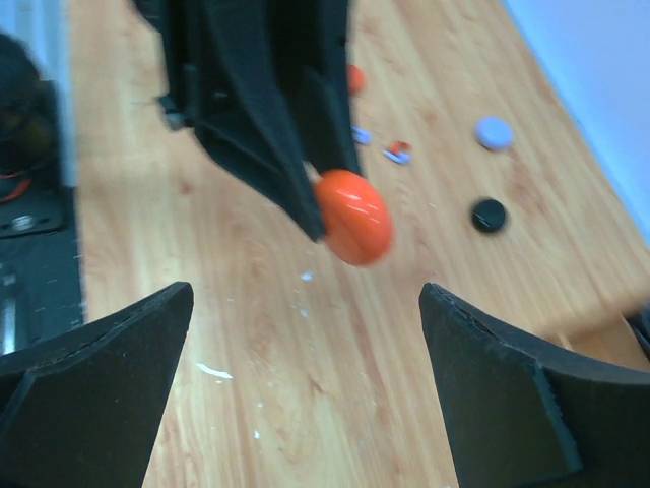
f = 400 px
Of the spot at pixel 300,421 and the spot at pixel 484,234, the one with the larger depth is the spot at pixel 484,234.
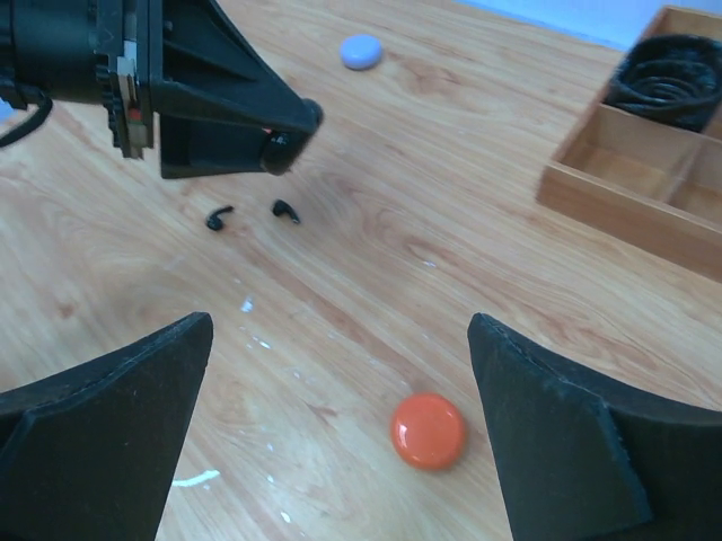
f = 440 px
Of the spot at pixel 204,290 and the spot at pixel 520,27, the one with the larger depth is the spot at pixel 520,27.
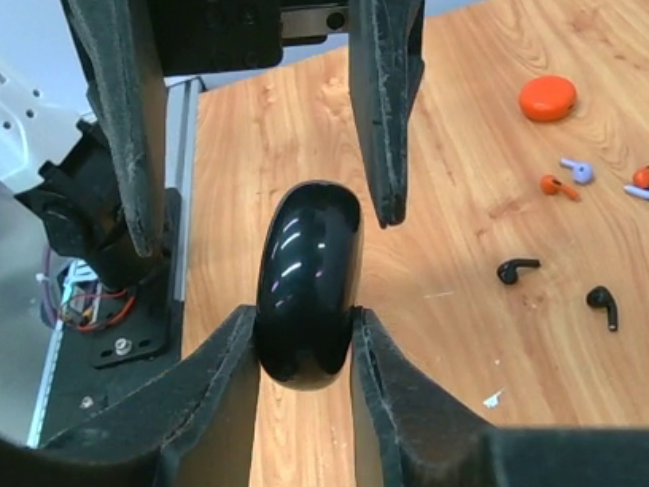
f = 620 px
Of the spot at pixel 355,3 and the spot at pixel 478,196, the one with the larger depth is the spot at pixel 478,196.
